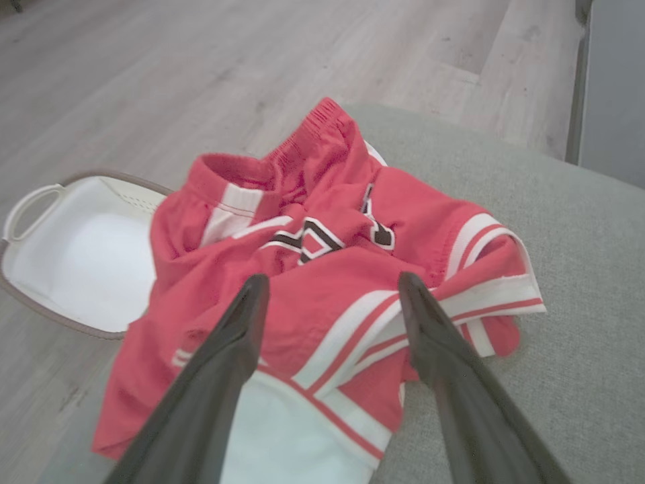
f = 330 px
> Checking: how far is the garment at (440, 228) from my camera right now?
16.5 cm
> Checking: how far is the floor at (104, 81) from my camera right now?
95.8 cm
> Checking: how far is point (326, 297) from my camera right now?
13.5 cm
> Checking: how far is point (97, 187) from my camera right now?
60.5 cm
> Checking: how far is the red clothes at (414, 216) from my camera right now?
16.4 cm
> Checking: how far is point (248, 147) from my camera right now?
83.3 cm
> Can you tell how far point (506, 65) is from the camera?
102.2 cm
> Estimate the true distance between the red clothes at (414, 216) and point (126, 147).
88.5 cm
